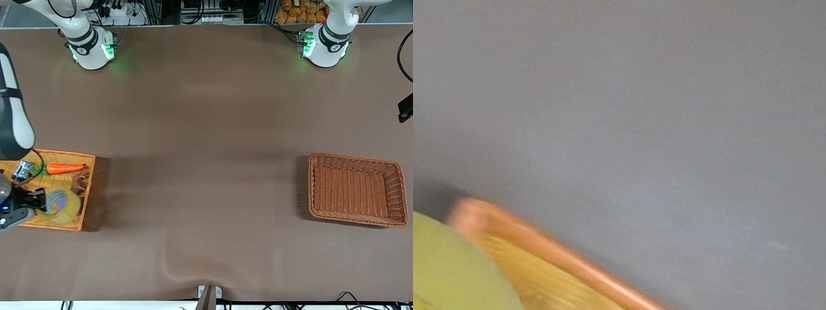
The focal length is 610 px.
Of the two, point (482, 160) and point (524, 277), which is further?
point (482, 160)

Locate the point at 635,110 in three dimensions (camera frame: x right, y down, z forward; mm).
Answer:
(8, -26, 378)

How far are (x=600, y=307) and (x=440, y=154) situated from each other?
0.134 meters

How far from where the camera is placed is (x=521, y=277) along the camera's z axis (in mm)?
335

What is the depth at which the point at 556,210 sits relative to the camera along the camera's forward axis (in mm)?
366

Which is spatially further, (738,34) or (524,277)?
(738,34)

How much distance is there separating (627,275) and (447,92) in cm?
15.5

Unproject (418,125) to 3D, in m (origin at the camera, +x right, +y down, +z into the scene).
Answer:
(-0.121, -0.018, 0.360)

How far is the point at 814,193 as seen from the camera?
1.271 feet

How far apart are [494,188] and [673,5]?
15.5cm

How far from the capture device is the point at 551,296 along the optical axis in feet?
1.106

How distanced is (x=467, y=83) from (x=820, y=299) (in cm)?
25.1

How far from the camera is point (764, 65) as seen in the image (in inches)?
15.41

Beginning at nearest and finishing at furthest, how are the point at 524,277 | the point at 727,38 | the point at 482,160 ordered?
the point at 524,277
the point at 482,160
the point at 727,38

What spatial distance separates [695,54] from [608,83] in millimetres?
56

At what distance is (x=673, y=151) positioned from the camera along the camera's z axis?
37.9 centimetres

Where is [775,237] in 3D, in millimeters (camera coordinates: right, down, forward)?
(94, 51, 381)

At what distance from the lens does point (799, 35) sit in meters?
0.396

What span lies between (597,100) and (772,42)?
113 millimetres

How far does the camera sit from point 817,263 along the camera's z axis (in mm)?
383

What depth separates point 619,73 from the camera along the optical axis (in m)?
0.379

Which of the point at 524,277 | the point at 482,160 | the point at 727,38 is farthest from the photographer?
the point at 727,38
